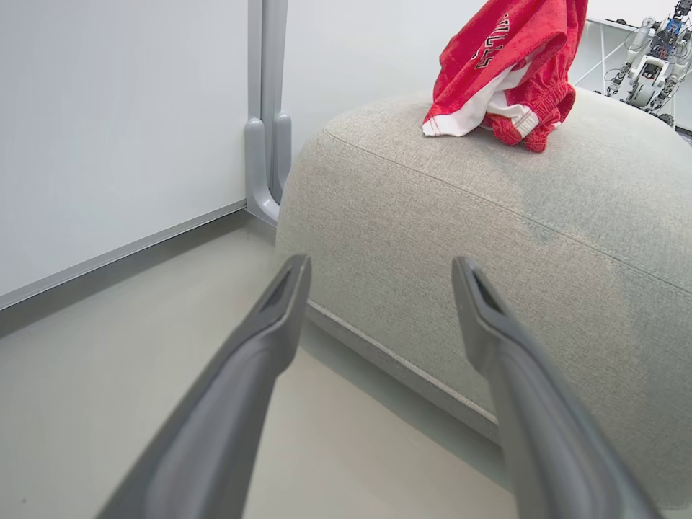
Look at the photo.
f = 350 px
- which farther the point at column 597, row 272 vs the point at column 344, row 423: the point at column 344, row 423
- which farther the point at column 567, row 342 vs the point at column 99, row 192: the point at column 99, row 192
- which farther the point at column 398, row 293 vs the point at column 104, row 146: the point at column 104, row 146
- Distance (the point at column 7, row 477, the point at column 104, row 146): 381 mm
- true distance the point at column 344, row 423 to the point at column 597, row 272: 353 mm
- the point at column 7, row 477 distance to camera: 370 mm
